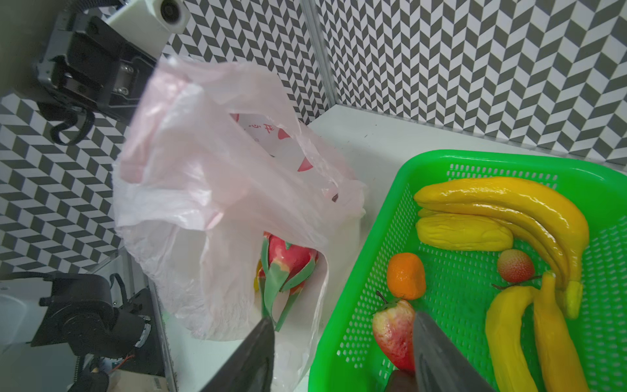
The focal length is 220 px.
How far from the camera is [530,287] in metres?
0.256

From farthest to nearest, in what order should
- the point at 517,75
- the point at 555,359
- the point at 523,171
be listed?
the point at 517,75 > the point at 523,171 > the point at 555,359

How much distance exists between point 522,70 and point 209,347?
698 millimetres

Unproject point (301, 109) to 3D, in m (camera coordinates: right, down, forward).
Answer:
(-0.118, -0.322, 0.783)

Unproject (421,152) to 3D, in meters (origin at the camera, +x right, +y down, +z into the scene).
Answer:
(0.205, -0.118, 0.520)

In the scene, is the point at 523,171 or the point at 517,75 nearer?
the point at 523,171

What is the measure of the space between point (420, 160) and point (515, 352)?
0.825ft

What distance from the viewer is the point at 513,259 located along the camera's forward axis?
0.895ft

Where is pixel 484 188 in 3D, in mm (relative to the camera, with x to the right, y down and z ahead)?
(189, -20, 279)

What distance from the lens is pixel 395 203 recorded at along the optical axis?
0.320m

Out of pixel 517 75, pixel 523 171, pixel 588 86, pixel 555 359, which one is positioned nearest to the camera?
pixel 555 359

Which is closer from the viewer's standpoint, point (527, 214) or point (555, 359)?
point (555, 359)

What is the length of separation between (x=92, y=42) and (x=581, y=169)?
0.525 meters

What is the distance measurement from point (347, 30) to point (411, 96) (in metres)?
0.259

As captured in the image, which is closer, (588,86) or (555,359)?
(555,359)

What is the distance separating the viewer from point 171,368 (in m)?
0.345

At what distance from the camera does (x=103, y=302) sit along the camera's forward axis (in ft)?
1.053

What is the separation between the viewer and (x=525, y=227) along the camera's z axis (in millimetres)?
281

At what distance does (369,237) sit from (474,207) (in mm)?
150

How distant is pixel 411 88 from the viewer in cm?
57.7

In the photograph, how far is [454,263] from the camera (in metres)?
0.325

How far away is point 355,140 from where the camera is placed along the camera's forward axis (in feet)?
2.033

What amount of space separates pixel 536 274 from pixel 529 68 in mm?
335
